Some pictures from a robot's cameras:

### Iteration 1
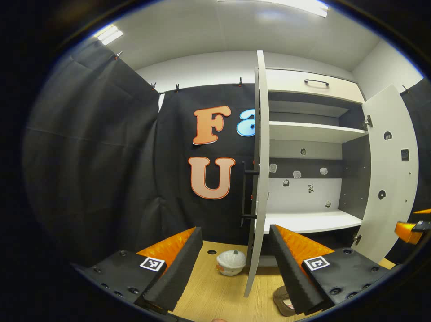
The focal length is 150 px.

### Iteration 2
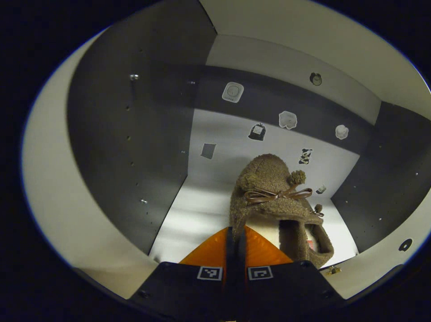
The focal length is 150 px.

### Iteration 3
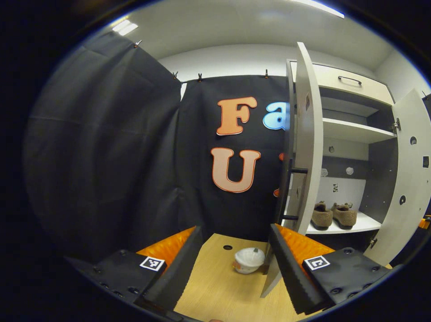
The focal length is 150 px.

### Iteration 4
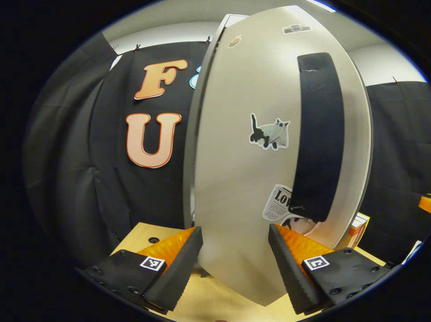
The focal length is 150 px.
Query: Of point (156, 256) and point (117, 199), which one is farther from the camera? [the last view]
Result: point (117, 199)
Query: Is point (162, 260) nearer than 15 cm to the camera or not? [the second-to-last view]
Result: Yes
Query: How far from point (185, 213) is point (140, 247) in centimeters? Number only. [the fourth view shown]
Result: 44.5
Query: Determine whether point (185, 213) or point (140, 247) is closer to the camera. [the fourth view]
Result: point (185, 213)
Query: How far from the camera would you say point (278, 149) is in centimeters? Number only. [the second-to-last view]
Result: 76.4
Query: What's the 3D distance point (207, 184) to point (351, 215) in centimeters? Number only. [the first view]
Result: 88.7
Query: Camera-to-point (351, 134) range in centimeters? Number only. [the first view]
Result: 42.4
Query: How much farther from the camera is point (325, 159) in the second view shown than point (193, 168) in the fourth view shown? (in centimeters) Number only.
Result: 5.0
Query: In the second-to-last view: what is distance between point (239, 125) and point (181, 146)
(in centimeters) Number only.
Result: 42.7
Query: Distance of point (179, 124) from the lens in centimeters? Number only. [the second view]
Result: 24.4
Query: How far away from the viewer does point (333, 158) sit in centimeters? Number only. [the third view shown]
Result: 59.5
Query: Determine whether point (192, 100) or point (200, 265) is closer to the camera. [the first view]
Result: point (200, 265)
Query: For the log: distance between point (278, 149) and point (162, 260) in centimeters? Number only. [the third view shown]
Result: 81.4
